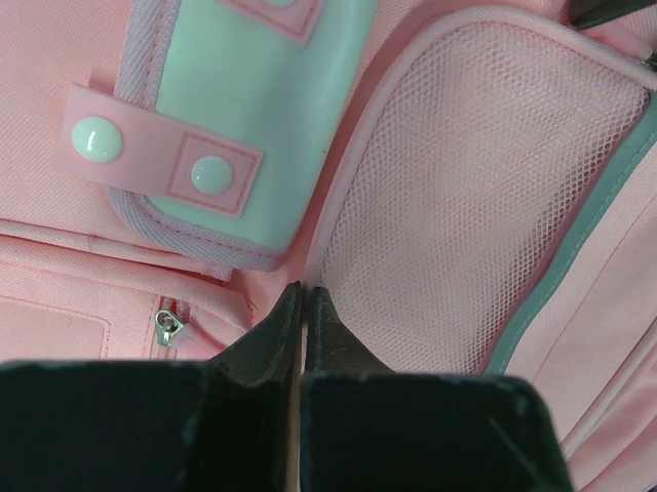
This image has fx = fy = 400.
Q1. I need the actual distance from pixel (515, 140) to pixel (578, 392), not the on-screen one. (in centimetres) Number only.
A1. 13.3

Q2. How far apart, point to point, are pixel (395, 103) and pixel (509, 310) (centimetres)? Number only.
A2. 9.8

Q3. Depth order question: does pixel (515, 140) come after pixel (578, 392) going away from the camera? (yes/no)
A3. no

